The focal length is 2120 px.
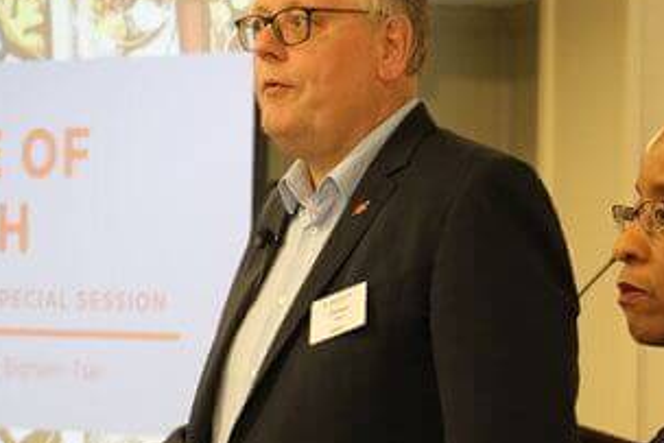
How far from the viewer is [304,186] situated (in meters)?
2.57

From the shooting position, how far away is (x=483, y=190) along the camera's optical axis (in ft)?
7.80

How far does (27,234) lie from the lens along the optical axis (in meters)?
5.90

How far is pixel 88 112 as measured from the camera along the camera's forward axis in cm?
582

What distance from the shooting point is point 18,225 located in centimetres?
591

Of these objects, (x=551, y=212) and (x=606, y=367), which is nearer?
(x=551, y=212)

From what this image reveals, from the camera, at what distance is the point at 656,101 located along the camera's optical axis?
5.71 meters

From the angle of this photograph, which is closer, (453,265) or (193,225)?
(453,265)

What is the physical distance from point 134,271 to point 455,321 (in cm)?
347

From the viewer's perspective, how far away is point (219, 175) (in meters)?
5.60

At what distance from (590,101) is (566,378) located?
3.50 meters

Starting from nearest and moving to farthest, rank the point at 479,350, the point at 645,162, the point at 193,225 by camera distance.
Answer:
the point at 645,162, the point at 479,350, the point at 193,225

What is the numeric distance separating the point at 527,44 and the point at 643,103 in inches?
138

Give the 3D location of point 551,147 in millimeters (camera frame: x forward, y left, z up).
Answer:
(5951, -608, 206)

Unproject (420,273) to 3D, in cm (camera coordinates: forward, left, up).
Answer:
(238, -10, -6)

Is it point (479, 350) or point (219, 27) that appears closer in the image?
point (479, 350)

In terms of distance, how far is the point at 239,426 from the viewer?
8.11 feet

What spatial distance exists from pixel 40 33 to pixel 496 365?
380 cm

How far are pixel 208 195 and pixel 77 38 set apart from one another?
0.63m

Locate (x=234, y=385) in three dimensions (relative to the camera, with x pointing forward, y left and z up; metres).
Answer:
(2.55, 0.12, -0.20)

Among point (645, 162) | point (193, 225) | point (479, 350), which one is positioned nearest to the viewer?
point (645, 162)

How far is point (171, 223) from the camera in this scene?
18.6 feet

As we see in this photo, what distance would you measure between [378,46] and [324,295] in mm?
313
